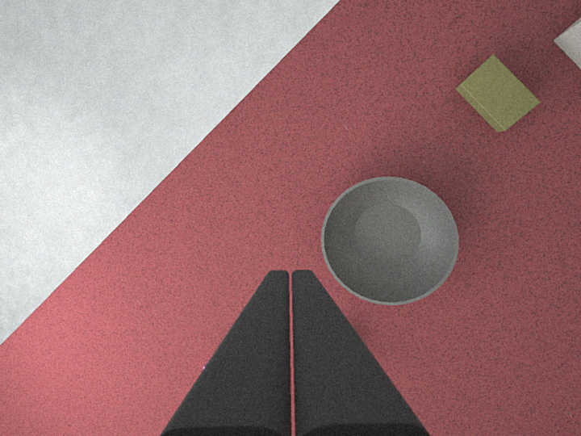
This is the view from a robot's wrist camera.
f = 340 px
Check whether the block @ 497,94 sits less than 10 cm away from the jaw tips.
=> no
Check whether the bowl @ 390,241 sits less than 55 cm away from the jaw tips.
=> yes
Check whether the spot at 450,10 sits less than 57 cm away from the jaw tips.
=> yes
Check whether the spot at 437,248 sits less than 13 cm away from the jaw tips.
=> no
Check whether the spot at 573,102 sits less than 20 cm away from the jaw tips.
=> no
